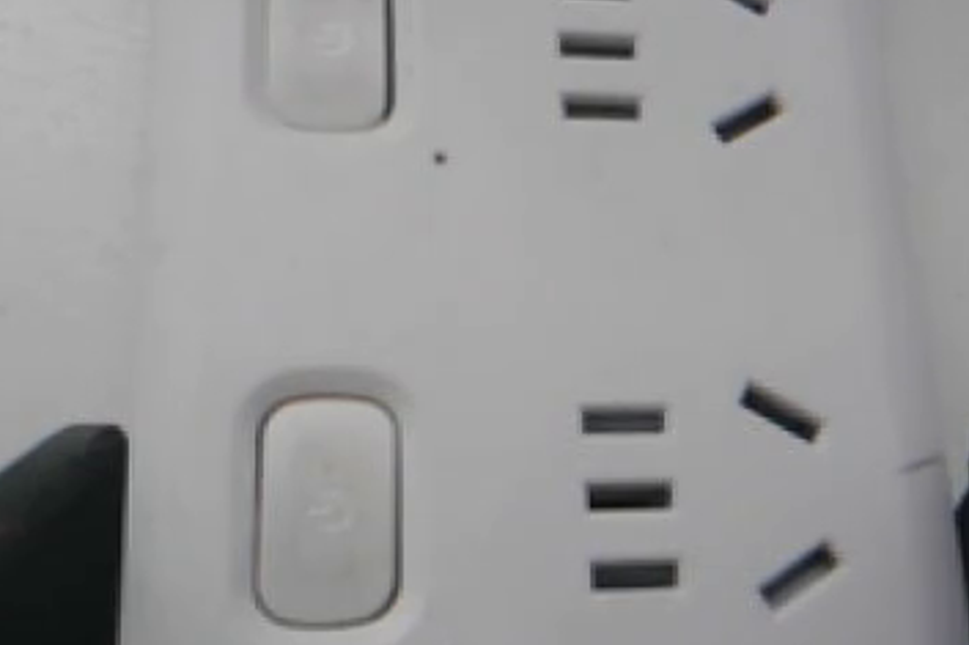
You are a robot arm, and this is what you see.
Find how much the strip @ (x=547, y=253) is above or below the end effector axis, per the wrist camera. up 2.8 centimetres
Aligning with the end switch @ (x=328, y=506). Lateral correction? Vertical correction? left 1.9 centimetres, up 1.3 centimetres
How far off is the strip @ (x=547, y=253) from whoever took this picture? roughly 11.7 centimetres
